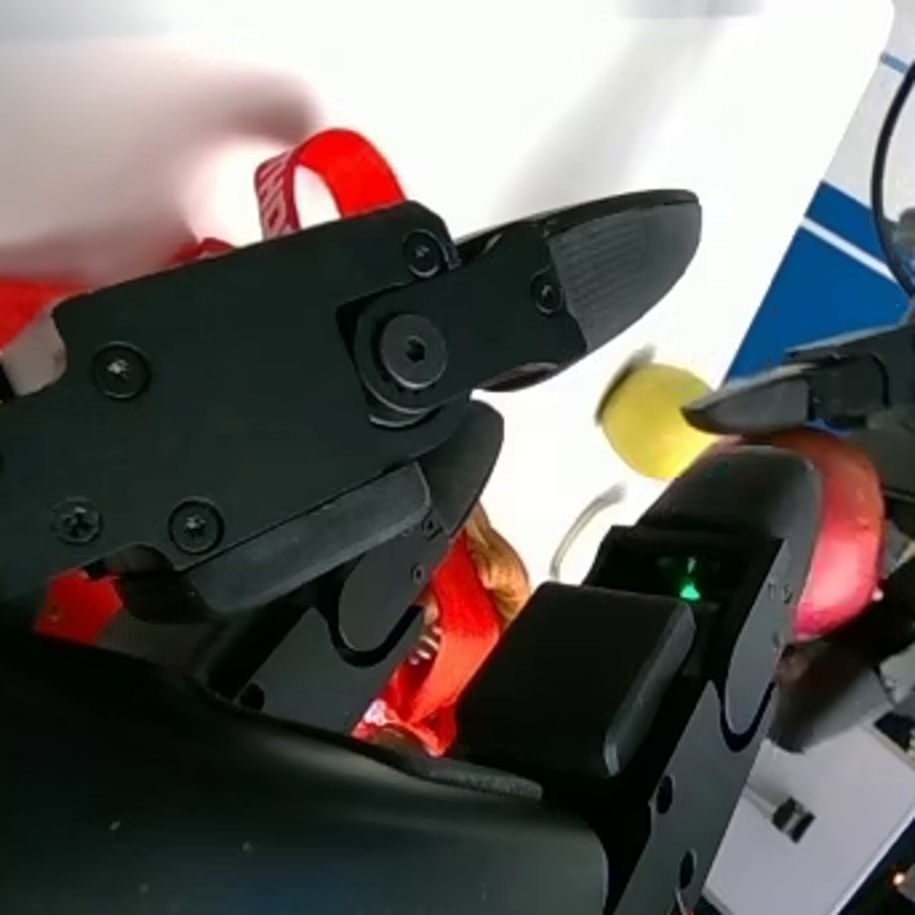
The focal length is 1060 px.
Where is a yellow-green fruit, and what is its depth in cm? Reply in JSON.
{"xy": [644, 425], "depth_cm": 52.6}
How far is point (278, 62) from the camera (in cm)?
22.6
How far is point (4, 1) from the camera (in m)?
0.17
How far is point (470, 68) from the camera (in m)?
0.28
